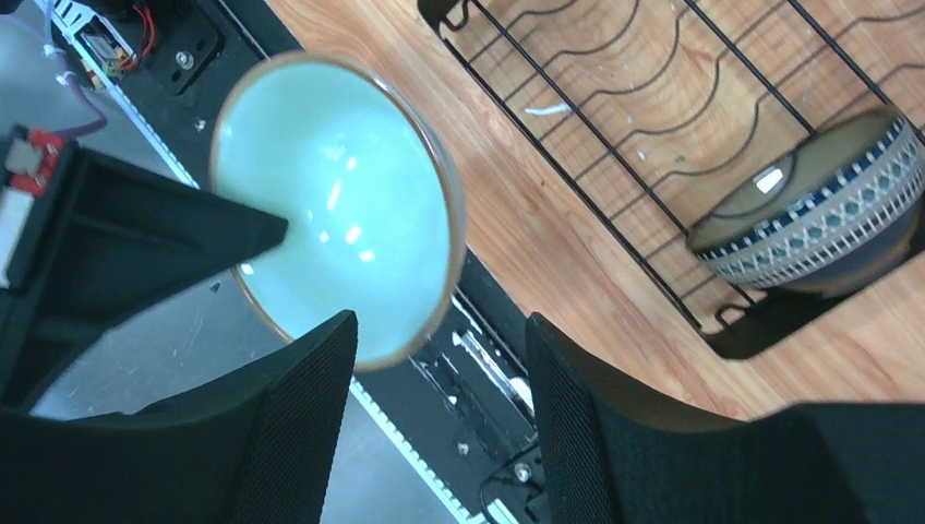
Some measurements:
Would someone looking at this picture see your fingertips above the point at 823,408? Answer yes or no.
Yes
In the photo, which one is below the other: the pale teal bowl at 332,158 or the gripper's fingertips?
The gripper's fingertips
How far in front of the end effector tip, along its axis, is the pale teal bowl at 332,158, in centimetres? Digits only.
7.9
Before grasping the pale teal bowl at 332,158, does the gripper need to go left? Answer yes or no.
Yes
